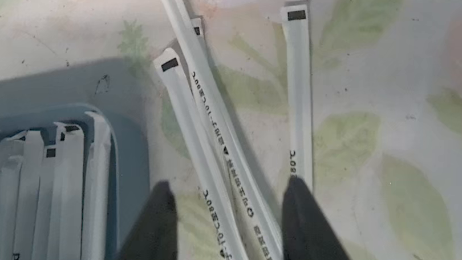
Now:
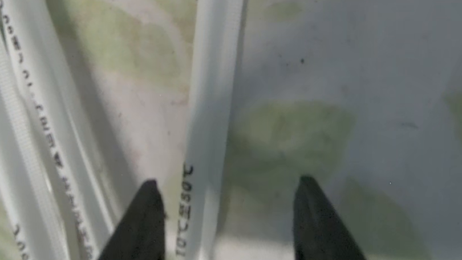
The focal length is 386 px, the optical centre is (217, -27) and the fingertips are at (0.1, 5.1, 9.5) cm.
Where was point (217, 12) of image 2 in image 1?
[298, 69]
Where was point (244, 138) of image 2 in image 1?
[321, 136]
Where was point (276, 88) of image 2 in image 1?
[334, 106]
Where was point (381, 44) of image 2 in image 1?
[386, 74]
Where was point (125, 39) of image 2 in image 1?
[252, 90]
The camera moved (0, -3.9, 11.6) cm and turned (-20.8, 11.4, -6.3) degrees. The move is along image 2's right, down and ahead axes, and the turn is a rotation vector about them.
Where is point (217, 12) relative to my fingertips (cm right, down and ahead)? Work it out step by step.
Match in image 1: (298, 69)
Lens distortion: small, but non-square pixels can throw off triangulation
Estimated depth ≈ 11.0 cm
Right of the camera = (x - centre x) * depth / focal length = (217 - 217) * 11.0 / 386 = 0.0 cm
Down from the camera = (y - centre y) * depth / focal length = (12 - (-27)) * 11.0 / 386 = 1.1 cm
From the fingertips = (right, down, depth) - fingertips = (0.0, 1.1, 11.0) - (0.1, 5.1, 9.5) = (-0.1, -4.0, 1.5) cm
Is that point where the fingertips would close? no
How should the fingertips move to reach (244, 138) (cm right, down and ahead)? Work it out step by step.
Match in image 1: (321, 136)
Lens distortion: small
With the camera's turn undone = (321, 136) rotated by (20.8, -11.4, 6.3) degrees = (227, -10)
Parallax in y = -10 - 138 = -148 px
Pixels from centre = -10 - (-27) = 17 px
Depth = (focal length * move down - pixels from centre * move ahead) / parallax = (386 * (-3.9) - 17 * 11.6) / (-148) = (-1505.4 - 197.2) / (-148) = -1702.6 / (-148) = 11.5 cm
Right of the camera ≈ 0.8 cm
Down from the camera ≈ 4.6 cm
From the fingertips = (right, down, depth) - fingertips = (0.8, 4.6, 11.5) - (0.1, 5.1, 9.5) = (0.7, -0.5, 2.0) cm
Is that point where the fingertips would close? no
